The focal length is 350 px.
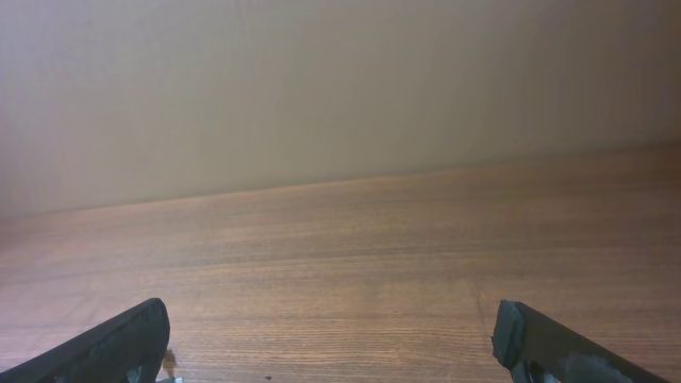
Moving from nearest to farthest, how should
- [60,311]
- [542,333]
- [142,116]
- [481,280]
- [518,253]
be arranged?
1. [542,333]
2. [481,280]
3. [518,253]
4. [60,311]
5. [142,116]

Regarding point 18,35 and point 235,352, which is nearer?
point 235,352

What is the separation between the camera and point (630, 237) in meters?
0.369

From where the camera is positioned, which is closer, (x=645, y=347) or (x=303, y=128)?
(x=645, y=347)

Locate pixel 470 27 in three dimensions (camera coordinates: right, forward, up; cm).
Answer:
(20.0, 51.2, 24.4)

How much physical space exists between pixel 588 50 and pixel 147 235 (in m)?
0.754

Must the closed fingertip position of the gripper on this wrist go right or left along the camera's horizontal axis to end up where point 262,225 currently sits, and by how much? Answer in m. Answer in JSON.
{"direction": "left", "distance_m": 0.117}

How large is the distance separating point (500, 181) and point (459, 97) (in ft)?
0.494

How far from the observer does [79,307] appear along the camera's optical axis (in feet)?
1.408

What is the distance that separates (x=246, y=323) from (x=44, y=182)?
689mm

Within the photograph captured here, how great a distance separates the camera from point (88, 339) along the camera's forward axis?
6.7 cm

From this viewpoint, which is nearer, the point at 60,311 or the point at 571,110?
the point at 60,311

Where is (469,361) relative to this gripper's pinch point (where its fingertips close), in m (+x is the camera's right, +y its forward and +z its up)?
(0.107, 0.180, -0.102)

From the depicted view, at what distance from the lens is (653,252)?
34.5cm

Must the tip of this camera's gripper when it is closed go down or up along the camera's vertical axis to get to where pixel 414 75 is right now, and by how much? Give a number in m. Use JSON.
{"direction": "up", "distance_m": 0.221}

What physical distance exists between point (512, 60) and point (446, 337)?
17.12 inches

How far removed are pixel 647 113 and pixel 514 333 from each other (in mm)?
646

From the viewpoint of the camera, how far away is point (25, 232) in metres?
0.689

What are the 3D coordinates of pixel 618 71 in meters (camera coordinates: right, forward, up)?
(0.423, 0.513, 0.179)

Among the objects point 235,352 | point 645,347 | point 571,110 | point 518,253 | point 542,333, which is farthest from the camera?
point 571,110

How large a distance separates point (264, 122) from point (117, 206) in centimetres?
38.3

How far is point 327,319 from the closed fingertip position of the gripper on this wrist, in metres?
0.264

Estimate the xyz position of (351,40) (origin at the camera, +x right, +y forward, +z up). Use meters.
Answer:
(0.023, 0.542, 0.236)

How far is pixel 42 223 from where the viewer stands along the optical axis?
715 millimetres

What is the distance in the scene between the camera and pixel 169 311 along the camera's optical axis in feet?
1.294

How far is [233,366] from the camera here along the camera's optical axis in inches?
12.22

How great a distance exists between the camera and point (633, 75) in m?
0.513
